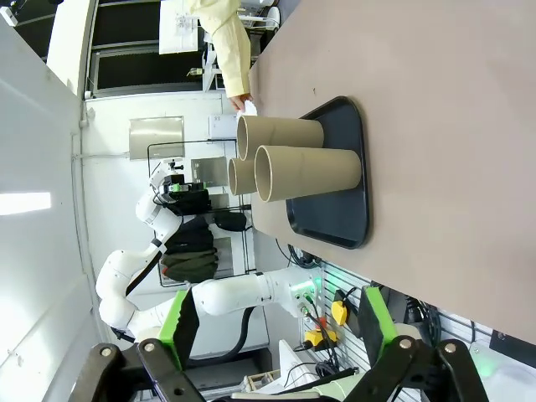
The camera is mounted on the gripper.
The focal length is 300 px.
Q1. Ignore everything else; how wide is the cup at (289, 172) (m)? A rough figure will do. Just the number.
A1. 0.07

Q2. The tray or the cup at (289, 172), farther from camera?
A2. tray

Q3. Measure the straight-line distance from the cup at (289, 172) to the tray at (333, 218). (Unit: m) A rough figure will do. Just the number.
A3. 0.19

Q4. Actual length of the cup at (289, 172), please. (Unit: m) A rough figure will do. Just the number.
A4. 0.17

